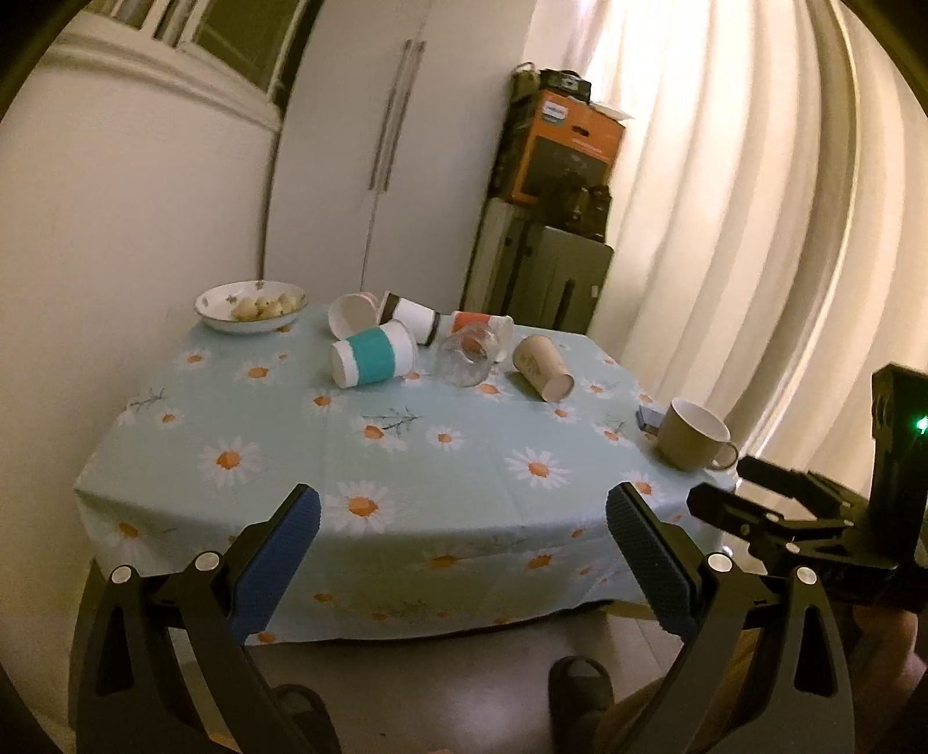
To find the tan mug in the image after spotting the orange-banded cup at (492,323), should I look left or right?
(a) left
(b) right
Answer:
(b)
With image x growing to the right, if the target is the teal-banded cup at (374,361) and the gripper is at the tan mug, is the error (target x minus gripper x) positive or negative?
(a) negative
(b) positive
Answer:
(a)
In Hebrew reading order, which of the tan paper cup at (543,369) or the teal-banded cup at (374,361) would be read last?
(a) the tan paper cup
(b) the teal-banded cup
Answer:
(b)
